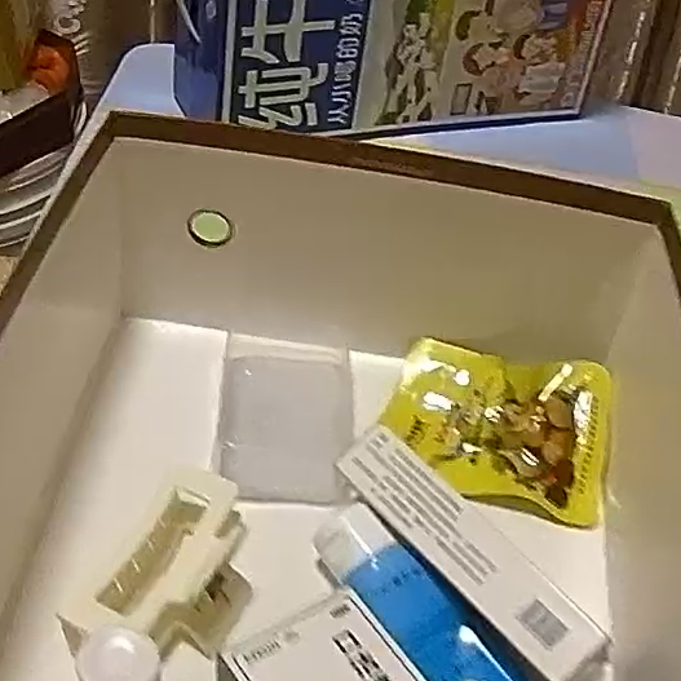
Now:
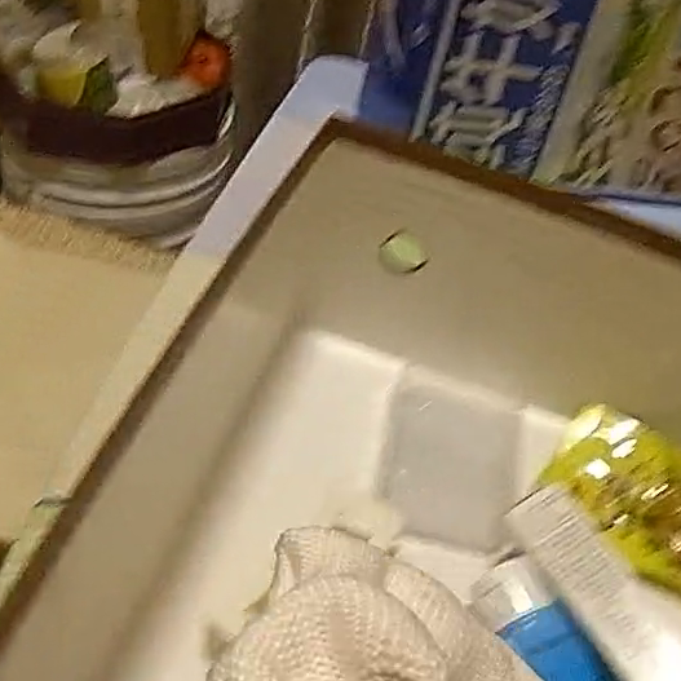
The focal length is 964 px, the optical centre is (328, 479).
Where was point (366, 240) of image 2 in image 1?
[172, 222]
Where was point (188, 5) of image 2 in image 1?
[21, 14]
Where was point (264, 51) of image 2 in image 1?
[116, 37]
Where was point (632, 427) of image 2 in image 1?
[462, 355]
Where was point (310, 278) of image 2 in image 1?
[130, 267]
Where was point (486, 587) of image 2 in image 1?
[326, 537]
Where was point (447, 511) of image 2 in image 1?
[289, 467]
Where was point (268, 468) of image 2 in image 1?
[112, 460]
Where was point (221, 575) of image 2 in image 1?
[79, 571]
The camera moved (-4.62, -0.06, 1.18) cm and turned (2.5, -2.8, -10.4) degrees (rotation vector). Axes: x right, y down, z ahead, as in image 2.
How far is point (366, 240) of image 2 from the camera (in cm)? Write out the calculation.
In image 1: (172, 222)
Lens distortion: too large to triangulate
Estimated depth ≈ 41.2 cm
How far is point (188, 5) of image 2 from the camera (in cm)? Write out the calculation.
In image 1: (21, 14)
Lens distortion: too large to triangulate
Estimated depth ≈ 103.9 cm
